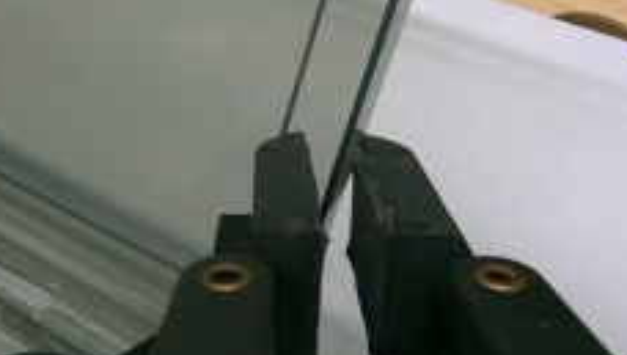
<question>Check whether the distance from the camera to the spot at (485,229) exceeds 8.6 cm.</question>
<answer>yes</answer>
